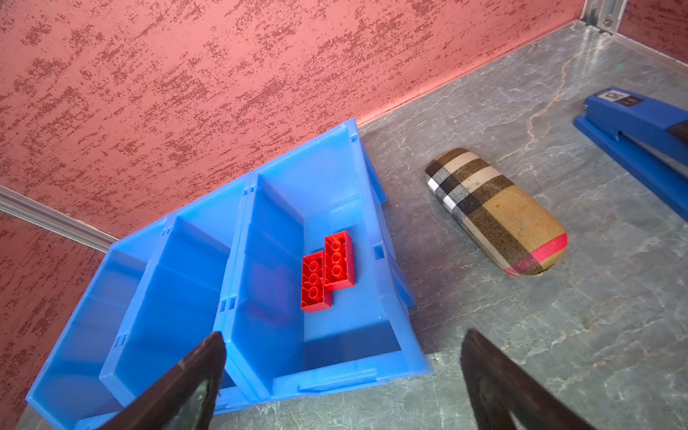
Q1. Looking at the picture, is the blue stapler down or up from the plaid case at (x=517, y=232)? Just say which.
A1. up

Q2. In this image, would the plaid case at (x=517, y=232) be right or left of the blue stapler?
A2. left

